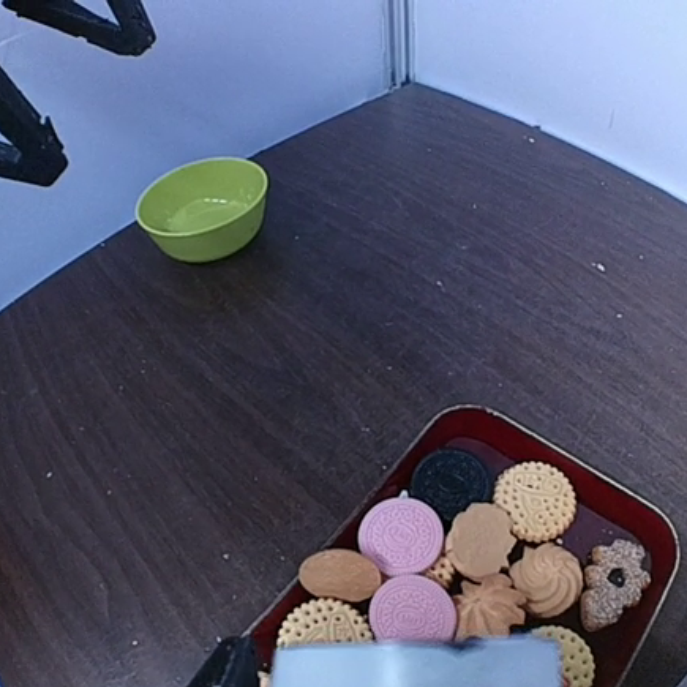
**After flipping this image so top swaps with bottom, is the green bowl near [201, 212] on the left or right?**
Left.

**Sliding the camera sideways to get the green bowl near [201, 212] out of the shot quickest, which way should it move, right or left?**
Right.

